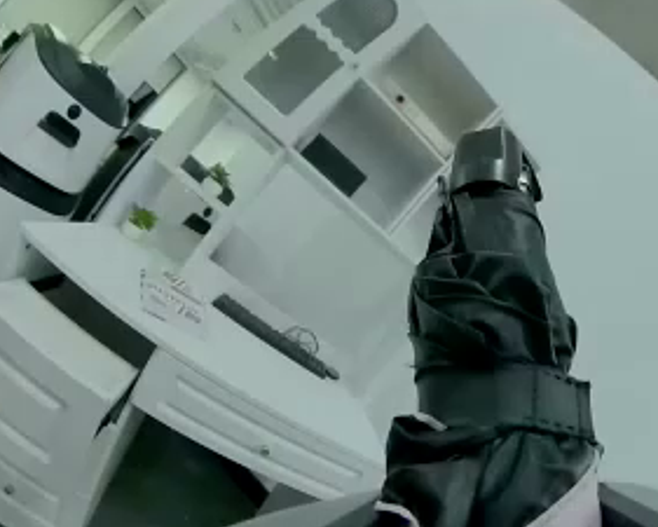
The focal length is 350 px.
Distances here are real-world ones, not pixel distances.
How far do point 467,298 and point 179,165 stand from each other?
1.32 m

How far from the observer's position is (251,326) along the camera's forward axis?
119.6cm

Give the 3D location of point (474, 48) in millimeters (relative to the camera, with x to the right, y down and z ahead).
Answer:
(783, -1395, 1982)

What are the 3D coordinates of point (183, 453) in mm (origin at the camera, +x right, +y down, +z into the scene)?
(-688, 782, 1512)

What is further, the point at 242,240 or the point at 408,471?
the point at 242,240

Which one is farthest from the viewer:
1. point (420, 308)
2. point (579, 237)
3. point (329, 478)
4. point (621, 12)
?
point (621, 12)

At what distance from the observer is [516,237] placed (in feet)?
0.35

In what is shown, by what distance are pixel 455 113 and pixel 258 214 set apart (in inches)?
48.60

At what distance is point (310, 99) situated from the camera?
107.1 centimetres

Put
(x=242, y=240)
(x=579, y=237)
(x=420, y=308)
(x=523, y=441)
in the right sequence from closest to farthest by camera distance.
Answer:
(x=523, y=441) → (x=420, y=308) → (x=579, y=237) → (x=242, y=240)

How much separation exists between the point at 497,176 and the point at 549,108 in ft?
5.97

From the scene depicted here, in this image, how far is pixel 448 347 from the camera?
0.10 m

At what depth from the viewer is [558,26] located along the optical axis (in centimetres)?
184.9

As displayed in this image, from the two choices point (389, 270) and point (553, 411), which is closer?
point (553, 411)

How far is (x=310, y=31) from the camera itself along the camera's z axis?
1054mm

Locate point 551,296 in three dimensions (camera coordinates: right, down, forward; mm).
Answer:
(67, 9, 94)

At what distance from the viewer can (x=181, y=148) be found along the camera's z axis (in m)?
1.17

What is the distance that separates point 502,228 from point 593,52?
7.986 feet

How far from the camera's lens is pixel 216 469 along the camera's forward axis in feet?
5.01

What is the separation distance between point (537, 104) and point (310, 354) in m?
1.58

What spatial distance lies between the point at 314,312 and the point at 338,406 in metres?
0.65

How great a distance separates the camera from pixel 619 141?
1.21 meters
